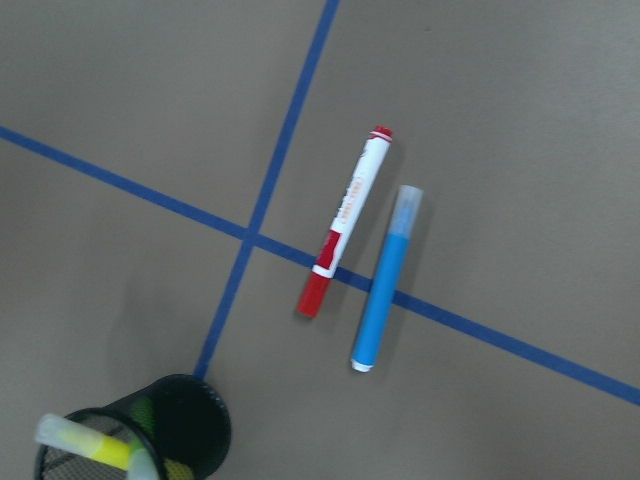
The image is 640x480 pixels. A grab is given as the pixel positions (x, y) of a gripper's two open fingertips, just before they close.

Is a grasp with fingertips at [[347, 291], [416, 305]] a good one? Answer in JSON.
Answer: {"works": true}

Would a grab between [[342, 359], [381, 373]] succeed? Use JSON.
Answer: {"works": false, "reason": "off_balance"}

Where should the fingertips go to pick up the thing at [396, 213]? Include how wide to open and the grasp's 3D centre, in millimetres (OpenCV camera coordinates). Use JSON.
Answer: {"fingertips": [[361, 271], [413, 286]], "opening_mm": 38, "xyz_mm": [47, 28, 326]}

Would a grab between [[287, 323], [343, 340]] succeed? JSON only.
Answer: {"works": false, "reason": "misses"}

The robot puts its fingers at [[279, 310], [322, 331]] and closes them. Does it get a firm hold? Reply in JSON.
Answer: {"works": false, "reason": "slips"}

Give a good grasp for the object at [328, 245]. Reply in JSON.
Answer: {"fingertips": [[323, 213], [369, 232]]}

